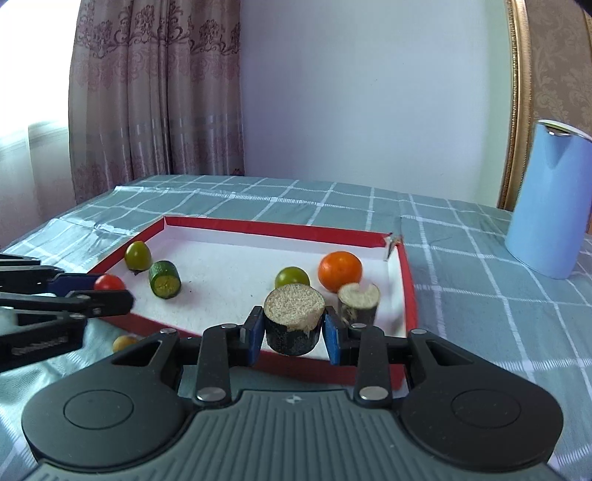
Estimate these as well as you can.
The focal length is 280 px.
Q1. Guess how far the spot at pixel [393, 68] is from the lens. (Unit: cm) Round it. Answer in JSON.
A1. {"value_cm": 87}

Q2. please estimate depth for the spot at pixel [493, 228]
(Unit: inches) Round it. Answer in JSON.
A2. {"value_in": 17}

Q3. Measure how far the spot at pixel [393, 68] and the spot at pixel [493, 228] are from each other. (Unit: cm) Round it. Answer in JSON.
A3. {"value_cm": 79}

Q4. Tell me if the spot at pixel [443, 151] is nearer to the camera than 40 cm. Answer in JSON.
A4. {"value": false}

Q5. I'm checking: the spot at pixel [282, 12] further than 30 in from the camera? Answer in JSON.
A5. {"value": true}

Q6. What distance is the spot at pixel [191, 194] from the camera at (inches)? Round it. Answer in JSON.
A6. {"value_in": 23}

